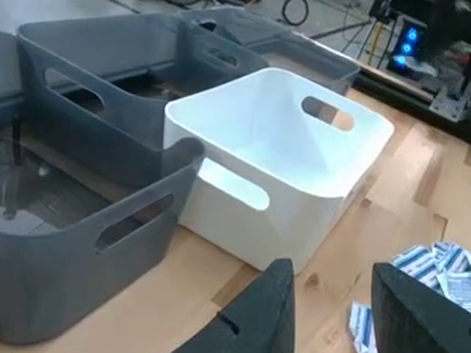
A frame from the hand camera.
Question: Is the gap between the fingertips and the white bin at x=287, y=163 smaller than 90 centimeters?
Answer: Yes.

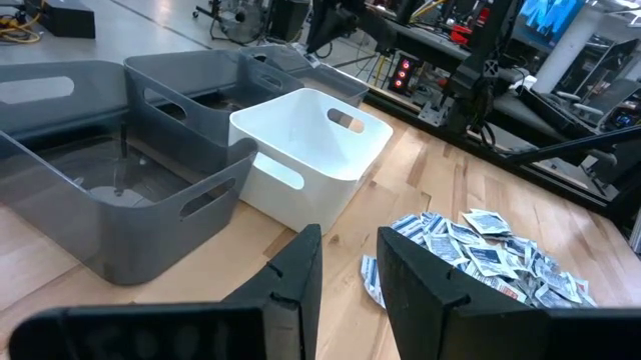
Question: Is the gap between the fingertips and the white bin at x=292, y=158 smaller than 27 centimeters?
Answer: Yes.

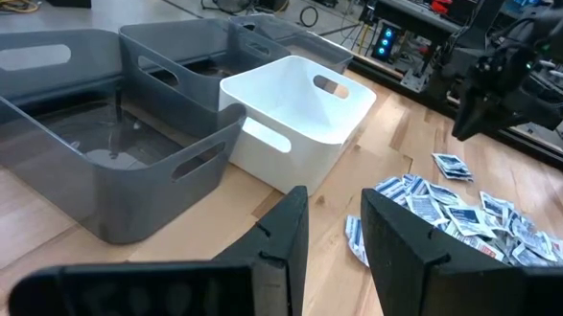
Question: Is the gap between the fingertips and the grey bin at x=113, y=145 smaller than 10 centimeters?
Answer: No.

